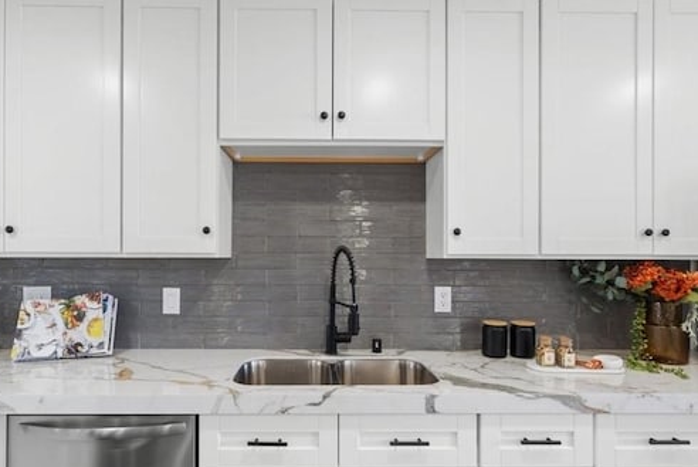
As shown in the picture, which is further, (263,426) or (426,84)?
(426,84)

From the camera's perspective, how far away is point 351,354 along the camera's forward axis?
7.05 feet

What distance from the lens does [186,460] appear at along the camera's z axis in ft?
4.89

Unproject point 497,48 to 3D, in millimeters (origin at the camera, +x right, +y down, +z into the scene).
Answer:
(568, -711, 1940)

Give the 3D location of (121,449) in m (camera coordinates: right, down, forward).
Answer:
(-0.71, 0.67, 1.46)

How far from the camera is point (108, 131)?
1809 millimetres

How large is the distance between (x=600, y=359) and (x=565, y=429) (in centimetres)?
43

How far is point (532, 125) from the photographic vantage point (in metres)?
1.93

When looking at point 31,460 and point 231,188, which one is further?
point 231,188

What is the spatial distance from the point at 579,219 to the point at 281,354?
1.33m

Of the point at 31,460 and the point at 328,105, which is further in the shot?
the point at 328,105

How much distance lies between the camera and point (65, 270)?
2.11 meters

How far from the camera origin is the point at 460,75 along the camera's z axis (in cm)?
192

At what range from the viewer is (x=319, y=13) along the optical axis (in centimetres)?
188

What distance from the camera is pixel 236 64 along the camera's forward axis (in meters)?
1.85

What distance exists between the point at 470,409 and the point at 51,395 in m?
1.30

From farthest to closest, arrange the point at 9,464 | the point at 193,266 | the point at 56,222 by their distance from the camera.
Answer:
the point at 193,266, the point at 56,222, the point at 9,464

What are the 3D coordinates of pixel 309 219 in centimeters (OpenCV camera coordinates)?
(-18, -6, 222)

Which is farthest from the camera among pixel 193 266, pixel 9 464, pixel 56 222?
pixel 193 266

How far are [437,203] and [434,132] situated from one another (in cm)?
30

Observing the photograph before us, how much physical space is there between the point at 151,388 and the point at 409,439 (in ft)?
2.79

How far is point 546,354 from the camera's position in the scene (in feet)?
6.23

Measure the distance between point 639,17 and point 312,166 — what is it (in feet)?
4.61
